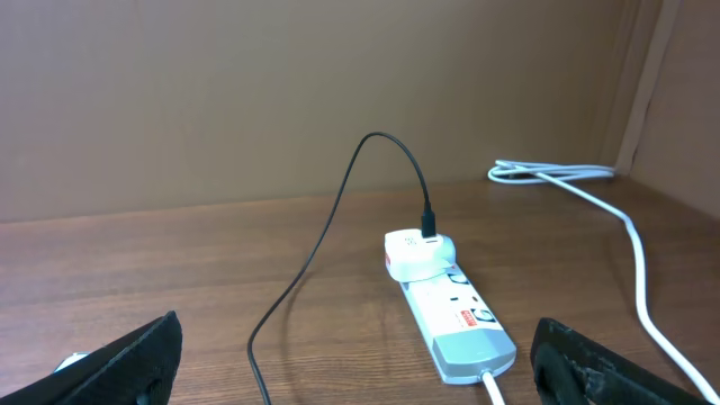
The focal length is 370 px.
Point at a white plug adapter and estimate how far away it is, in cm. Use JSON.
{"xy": [419, 257], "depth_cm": 35.6}
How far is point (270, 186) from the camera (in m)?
0.626
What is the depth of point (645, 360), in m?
0.296
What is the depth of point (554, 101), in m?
0.611
